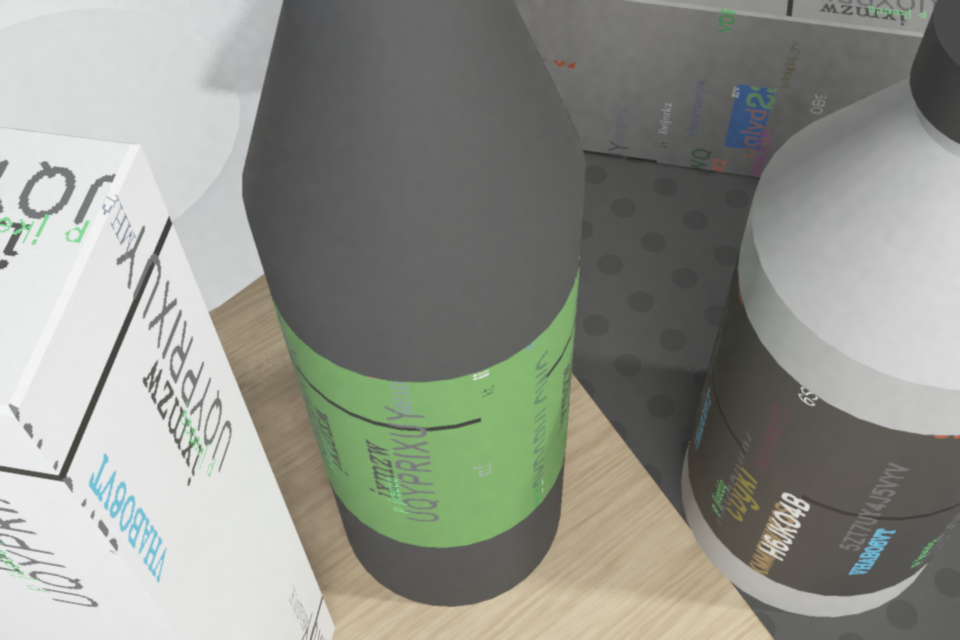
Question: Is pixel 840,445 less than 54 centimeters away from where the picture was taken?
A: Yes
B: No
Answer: A

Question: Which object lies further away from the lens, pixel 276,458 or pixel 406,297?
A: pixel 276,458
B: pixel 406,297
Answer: A

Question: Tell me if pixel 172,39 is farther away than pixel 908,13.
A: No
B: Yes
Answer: B

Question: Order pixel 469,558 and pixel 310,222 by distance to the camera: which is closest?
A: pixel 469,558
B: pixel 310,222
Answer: B

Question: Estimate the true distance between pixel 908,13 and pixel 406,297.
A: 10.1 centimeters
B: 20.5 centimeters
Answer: B

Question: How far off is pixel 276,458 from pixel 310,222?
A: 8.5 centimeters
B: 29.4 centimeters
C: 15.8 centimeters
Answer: C

